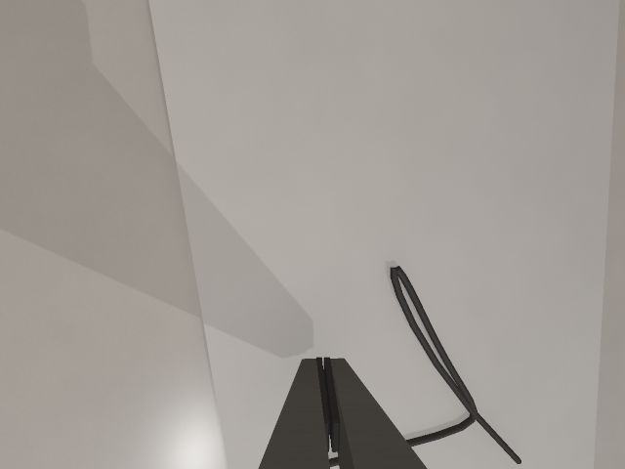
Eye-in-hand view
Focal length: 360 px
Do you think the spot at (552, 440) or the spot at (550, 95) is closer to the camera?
spot at (550, 95)
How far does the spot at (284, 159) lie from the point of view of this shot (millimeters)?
139
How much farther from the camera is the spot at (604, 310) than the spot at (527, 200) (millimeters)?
29
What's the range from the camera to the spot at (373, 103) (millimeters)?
146
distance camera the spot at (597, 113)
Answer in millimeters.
178
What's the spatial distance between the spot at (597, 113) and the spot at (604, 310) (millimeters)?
109
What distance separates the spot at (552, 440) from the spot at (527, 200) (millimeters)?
142
